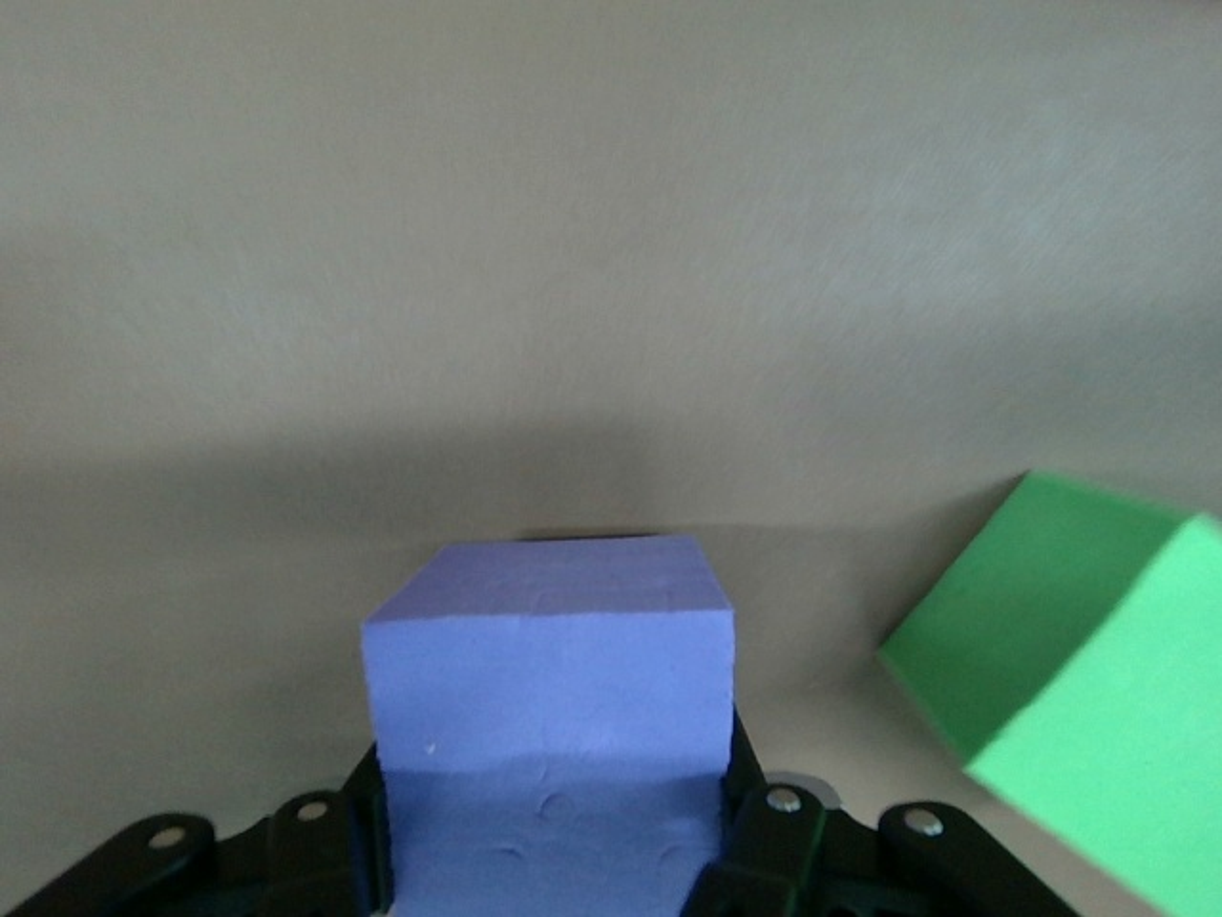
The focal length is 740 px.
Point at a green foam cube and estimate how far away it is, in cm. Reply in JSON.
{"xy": [1072, 690], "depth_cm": 13.4}
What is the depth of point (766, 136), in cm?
18.2
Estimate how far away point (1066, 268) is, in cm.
18.1
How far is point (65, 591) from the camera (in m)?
0.21
